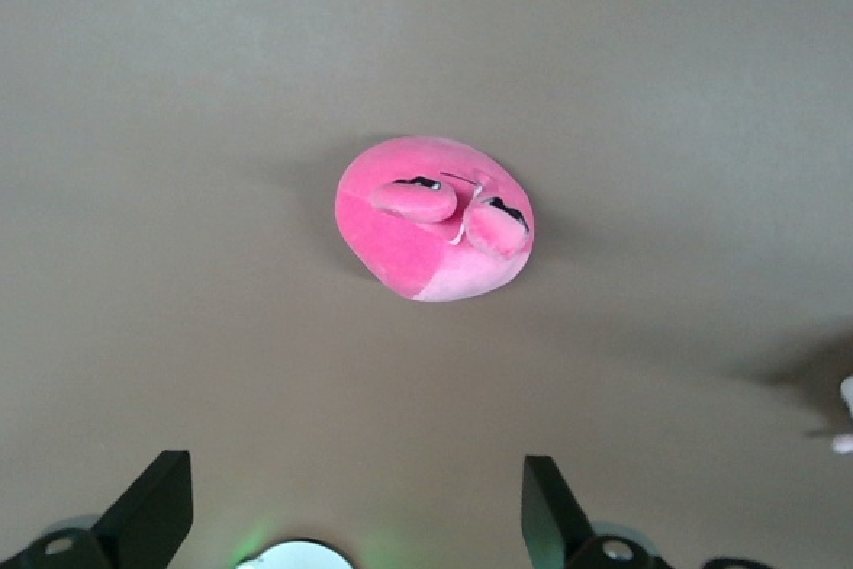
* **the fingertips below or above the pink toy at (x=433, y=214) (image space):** below
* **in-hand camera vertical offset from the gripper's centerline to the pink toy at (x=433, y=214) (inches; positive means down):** -3
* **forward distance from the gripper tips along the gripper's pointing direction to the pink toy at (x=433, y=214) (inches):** 10
